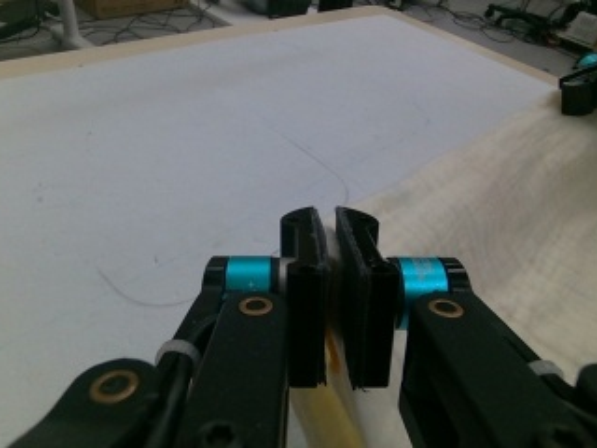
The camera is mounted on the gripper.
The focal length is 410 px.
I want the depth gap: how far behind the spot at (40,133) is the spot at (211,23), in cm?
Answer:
about 196.6 cm
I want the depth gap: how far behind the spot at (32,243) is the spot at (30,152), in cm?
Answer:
about 4.5 cm
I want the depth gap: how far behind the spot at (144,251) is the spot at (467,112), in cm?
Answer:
about 16.7 cm
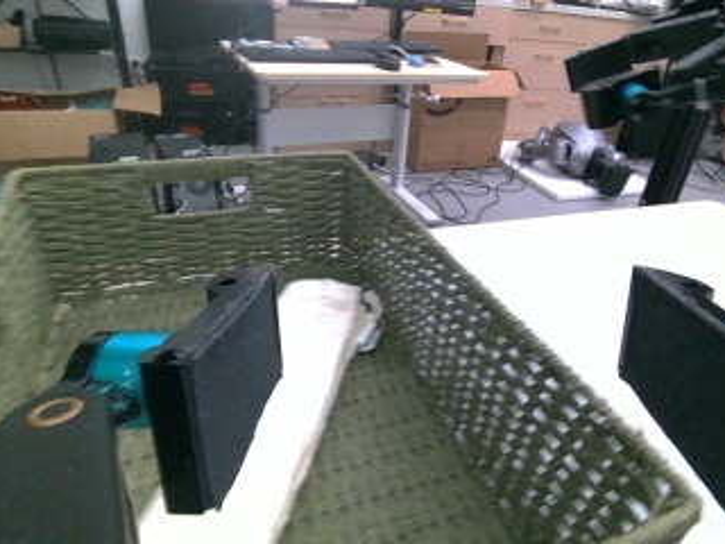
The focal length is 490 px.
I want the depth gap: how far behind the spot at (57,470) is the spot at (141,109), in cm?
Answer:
about 228.6 cm
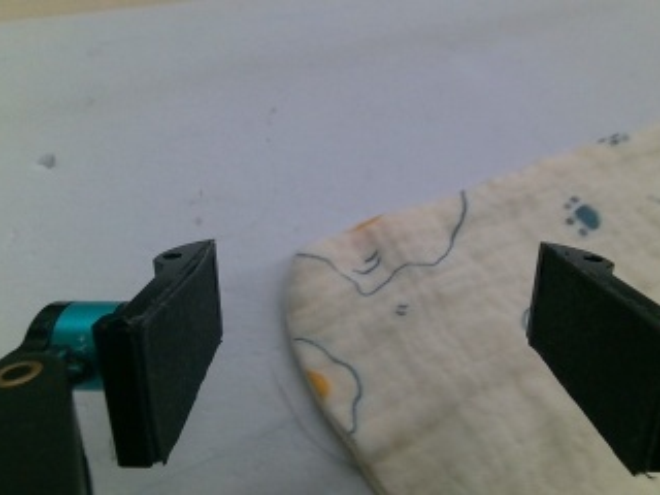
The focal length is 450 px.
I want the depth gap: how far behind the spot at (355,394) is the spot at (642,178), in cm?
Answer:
about 6.7 cm
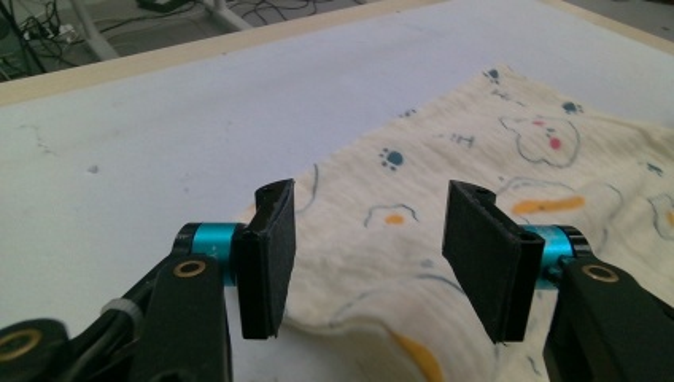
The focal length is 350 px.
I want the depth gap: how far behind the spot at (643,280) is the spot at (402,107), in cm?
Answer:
about 8.7 cm
